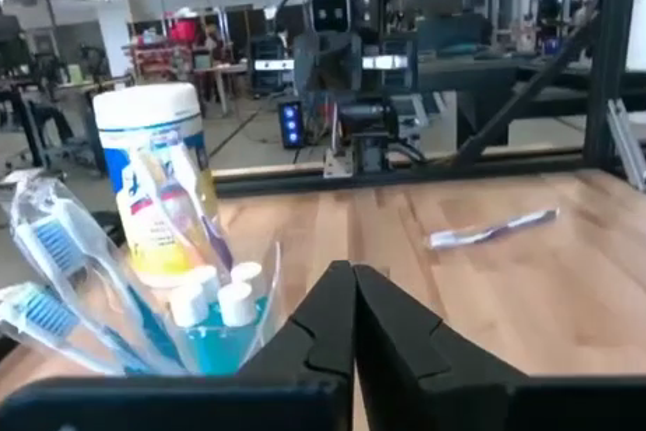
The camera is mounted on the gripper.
1. Width across the white cap at (237, 294), please. Give it in cm.
Around 2.3 cm
